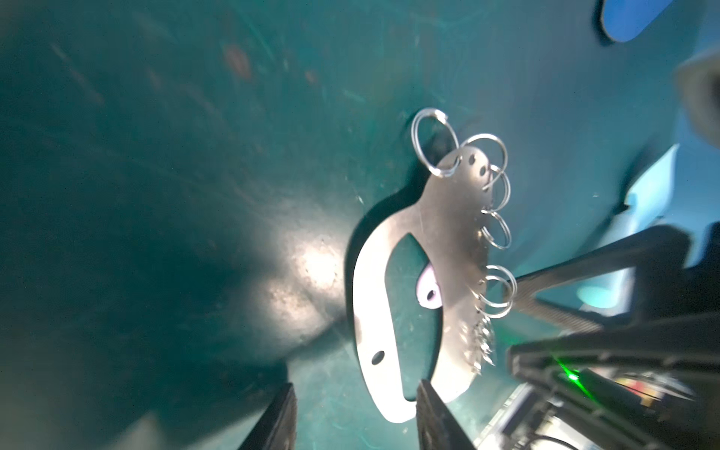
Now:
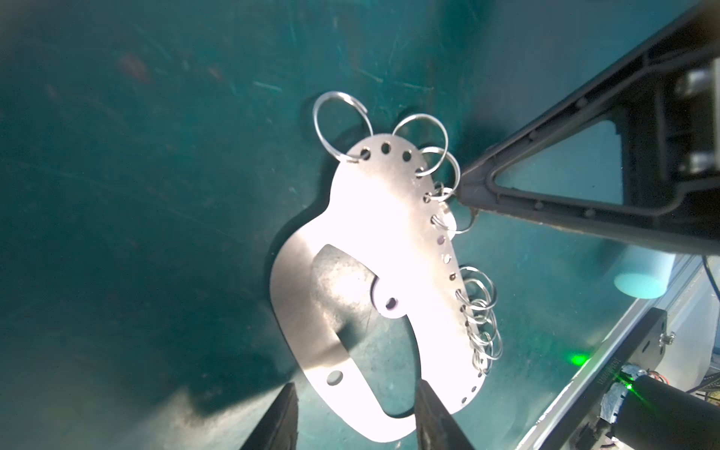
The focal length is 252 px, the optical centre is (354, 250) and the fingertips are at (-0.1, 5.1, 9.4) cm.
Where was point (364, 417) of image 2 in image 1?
[388, 399]
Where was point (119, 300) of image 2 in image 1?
[192, 302]
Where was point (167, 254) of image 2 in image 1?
[243, 255]
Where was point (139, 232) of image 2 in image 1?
[220, 233]
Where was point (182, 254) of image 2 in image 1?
[257, 255]
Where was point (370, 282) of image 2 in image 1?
[417, 275]
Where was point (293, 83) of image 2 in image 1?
[375, 95]
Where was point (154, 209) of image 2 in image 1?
[237, 210]
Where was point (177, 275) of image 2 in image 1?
[249, 277]
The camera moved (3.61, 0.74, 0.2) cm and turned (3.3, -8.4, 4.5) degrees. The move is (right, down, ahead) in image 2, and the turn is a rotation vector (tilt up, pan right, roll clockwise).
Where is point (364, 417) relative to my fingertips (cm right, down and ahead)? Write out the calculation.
Match in image 1: (388, 399)
Lens distortion: small
Without the rotation = (388, 399) rotated by (-3.3, 8.4, -4.5) degrees = (442, 420)
Parallax in x = 442 − 364 = 78 px
Pixels from centre = 442 − 354 = 88 px
Depth = (focal length × move right − pixels from centre × move ahead) / parallax = (252 × 3.61 − 88 × 0.2) / 78 = (909.72 − 17.6) / 78 = 892.12 / 78 = 11.4 cm
Right of the camera ≈ 0.5 cm
Down from the camera ≈ 7.0 cm
Offset = (right, down, depth) − fingertips = (0.5, 7.0, 11.4) − (-0.1, 5.1, 9.4) = (0.6, 1.9, 2.0) cm
Is that point where the fingertips would close? no
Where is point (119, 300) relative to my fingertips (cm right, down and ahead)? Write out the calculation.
Match in image 1: (192, 302)
Lens distortion: small
Without the rotation = (192, 302) rotated by (-3.3, 8.4, -4.5) degrees = (243, 323)
Parallax in x = 243 − 119 = 124 px
Pixels from centre = 243 − 354 = -111 px
Depth = (focal length × move right − pixels from centre × move ahead) / parallax = (252 × 3.61 − (-111) × 0.2) / 124 = (909.72 − (-22.2)) / 124 = 931.92 / 124 = 7.5 cm
Right of the camera = (x − centre x) × depth / focal length = (119 − 354) × 7.5 / 252 = -7.0 cm
Down from the camera = (y − centre y) × depth / focal length = (300 − 250) × 7.5 / 252 = 1.5 cm
Offset = (right, down, depth) − fingertips = (-7.0, 1.5, 7.5) − (-0.1, 5.1, 9.4) = (-6.9, -3.6, -1.9) cm
Is that point where the fingertips would close? no
